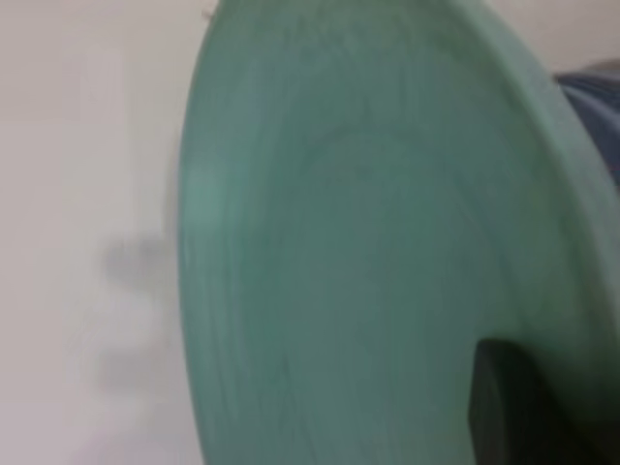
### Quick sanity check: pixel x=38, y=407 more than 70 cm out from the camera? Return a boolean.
False

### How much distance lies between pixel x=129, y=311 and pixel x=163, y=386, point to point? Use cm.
5.1 cm.

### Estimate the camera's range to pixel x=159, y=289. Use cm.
36.8 cm.

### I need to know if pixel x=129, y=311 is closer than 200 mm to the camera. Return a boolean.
False

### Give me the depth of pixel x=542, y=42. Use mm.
452 mm.

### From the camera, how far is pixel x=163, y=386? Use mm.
368 mm.

